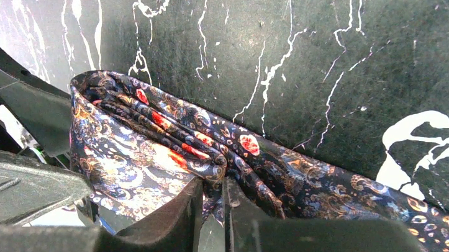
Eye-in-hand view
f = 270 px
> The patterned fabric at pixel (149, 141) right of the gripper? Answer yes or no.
no
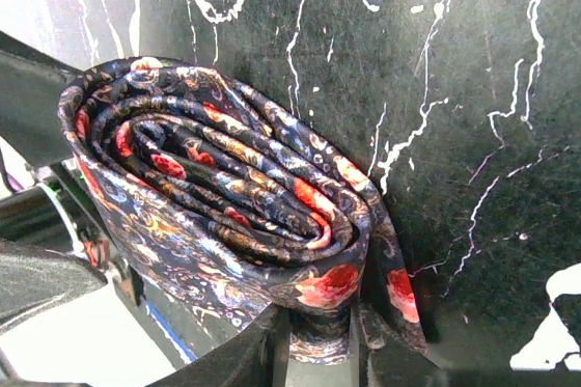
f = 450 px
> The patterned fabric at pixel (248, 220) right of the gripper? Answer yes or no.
no
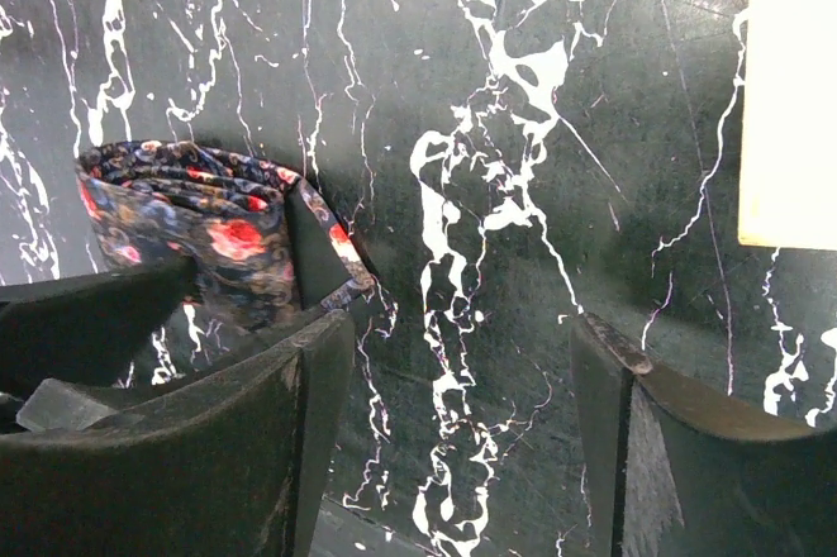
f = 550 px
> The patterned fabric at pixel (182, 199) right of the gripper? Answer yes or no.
no
